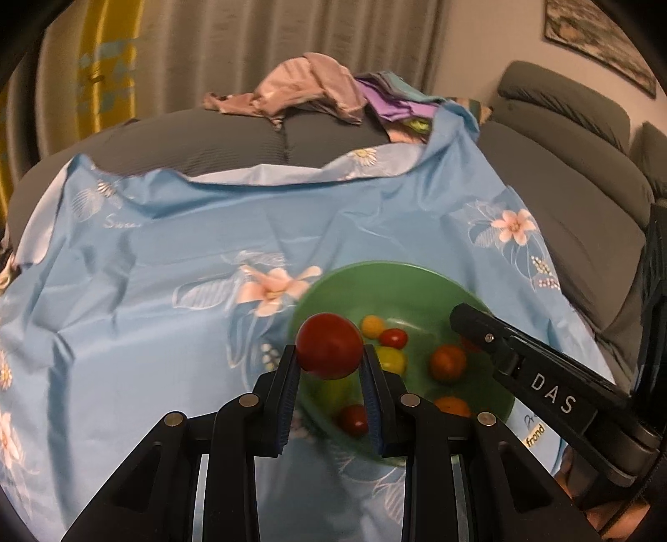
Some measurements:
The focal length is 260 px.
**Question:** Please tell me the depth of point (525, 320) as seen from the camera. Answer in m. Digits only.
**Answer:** 0.344

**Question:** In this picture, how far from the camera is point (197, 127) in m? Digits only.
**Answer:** 0.410

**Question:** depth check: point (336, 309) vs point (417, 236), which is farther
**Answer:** point (417, 236)

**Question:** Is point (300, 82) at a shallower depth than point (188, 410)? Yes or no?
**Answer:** no

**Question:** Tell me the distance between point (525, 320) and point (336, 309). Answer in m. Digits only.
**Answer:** 0.334

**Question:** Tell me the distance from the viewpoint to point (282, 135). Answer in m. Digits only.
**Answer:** 0.494

